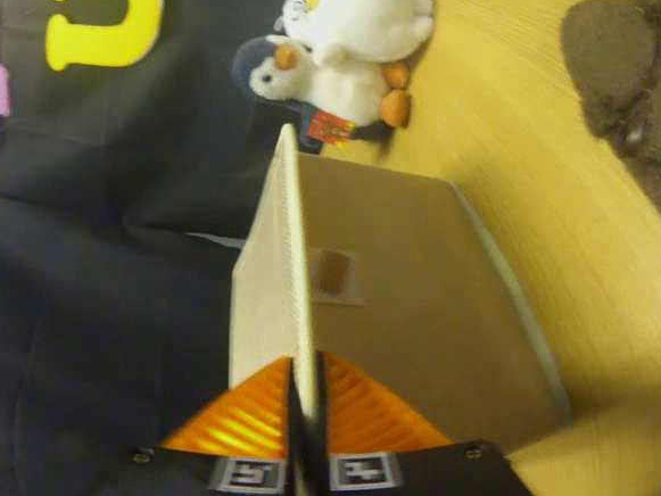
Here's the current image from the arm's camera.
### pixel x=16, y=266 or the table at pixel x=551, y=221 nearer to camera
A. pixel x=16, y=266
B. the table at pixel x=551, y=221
B

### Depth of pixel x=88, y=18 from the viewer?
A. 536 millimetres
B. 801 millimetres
A

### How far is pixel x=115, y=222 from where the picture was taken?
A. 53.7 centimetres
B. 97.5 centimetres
B

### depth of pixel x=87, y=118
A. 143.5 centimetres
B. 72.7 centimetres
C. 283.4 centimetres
B

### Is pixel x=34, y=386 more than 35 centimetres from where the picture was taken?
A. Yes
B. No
A

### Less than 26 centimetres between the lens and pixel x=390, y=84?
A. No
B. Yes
A

